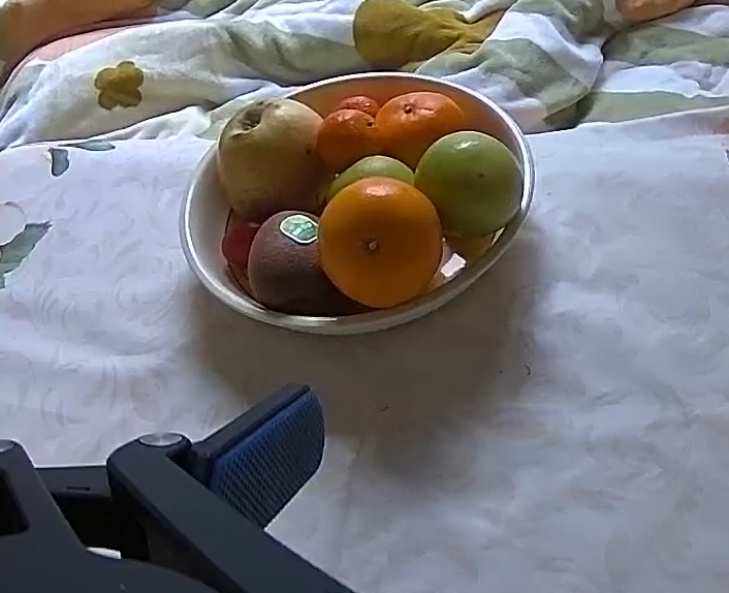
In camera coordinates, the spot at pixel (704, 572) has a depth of 28.2 cm.
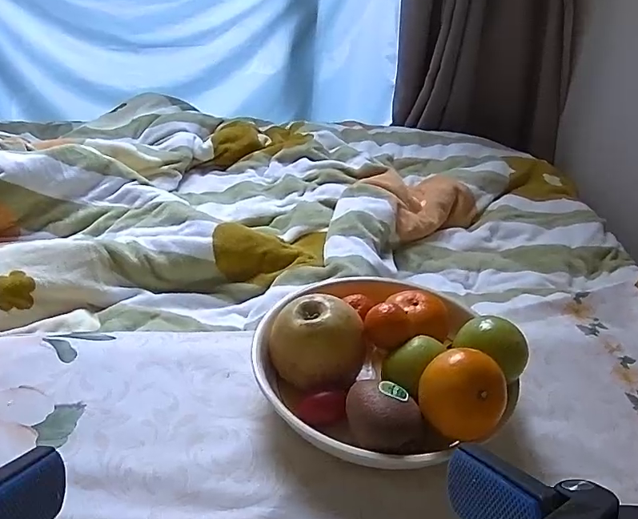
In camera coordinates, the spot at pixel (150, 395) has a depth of 41.8 cm.
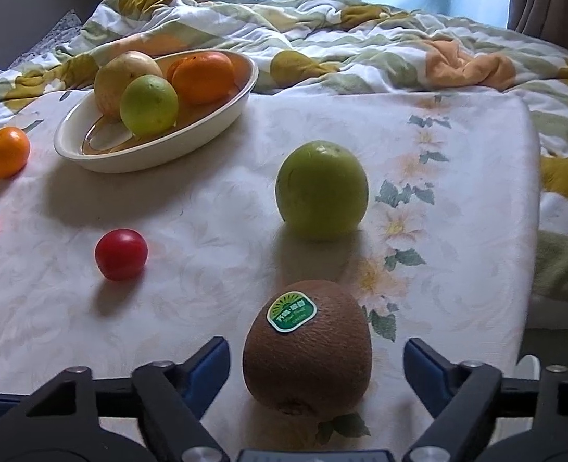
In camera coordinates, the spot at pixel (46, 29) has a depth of 122.0 cm.
